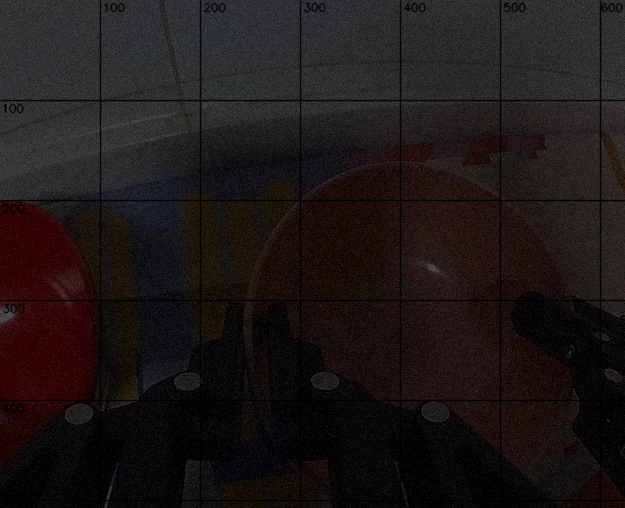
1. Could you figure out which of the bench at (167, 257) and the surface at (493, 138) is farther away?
the surface at (493, 138)
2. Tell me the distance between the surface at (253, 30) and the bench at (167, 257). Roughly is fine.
approx. 111 mm
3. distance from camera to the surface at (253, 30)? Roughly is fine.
approx. 129 mm
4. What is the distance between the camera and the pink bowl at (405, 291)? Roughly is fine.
approx. 153 mm
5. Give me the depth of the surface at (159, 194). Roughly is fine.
approx. 166 mm
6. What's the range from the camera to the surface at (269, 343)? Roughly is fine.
approx. 99 mm
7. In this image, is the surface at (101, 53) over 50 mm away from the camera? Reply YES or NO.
YES
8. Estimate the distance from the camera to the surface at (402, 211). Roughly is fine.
approx. 145 mm
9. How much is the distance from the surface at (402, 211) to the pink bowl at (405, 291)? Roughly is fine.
approx. 35 mm
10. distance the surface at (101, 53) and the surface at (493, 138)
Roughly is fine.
approx. 233 mm
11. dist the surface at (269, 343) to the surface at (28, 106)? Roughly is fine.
approx. 153 mm
